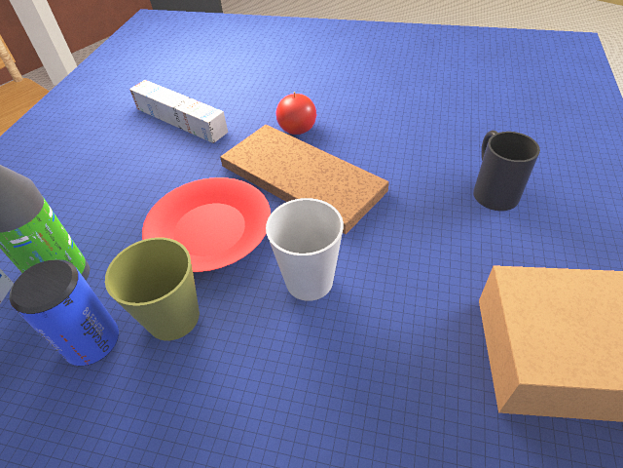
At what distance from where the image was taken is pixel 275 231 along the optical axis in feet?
1.756

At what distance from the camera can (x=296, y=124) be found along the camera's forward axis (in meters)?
0.758

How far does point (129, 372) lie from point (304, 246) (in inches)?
9.96

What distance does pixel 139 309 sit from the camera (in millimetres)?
466

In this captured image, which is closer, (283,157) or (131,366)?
(131,366)

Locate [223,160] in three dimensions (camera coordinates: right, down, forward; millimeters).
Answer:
(-143, -119, 735)

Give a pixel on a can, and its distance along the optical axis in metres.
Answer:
(64, 311), 0.451 metres

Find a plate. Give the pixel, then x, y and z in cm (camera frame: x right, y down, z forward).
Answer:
[210, 220], at (-14.8, -1.9, 66.4)

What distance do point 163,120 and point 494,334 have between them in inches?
26.56

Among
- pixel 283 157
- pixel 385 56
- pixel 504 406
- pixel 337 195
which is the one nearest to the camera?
pixel 504 406

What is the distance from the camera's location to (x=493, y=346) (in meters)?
0.493

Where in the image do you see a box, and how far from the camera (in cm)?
(180, 110), 78.8 cm

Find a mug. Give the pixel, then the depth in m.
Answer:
(504,174), 0.606 m

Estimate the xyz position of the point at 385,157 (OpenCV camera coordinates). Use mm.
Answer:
(123, -126, 746)

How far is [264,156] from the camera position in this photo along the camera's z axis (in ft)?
2.392

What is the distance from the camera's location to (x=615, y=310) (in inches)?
18.02

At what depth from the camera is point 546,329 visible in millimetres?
448

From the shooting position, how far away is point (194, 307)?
1.738 feet

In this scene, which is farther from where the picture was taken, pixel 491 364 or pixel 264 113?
pixel 264 113

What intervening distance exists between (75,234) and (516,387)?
607mm

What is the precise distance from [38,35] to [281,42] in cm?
177.2
